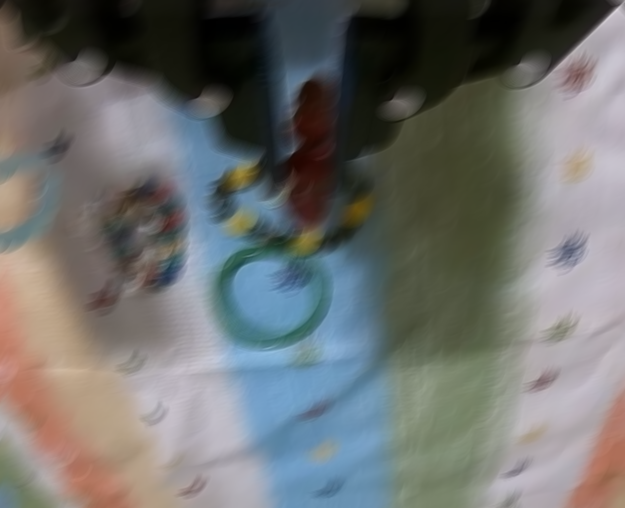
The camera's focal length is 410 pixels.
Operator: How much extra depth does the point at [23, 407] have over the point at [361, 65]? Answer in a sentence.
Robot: Behind the point at [361, 65], at a greater camera distance, sits the point at [23, 407], by 27.6cm.
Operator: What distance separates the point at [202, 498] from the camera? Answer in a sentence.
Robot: The camera sees the point at [202, 498] at a depth of 36.8cm.
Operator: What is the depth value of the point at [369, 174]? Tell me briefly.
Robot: The point at [369, 174] lies at roughly 22.9cm from the camera.
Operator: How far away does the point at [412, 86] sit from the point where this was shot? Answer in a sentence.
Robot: Relative to the camera, the point at [412, 86] sits at a depth of 6.9cm.
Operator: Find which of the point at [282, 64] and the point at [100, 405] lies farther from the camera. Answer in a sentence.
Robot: For the point at [282, 64] versus the point at [100, 405], the deeper object is the point at [100, 405].
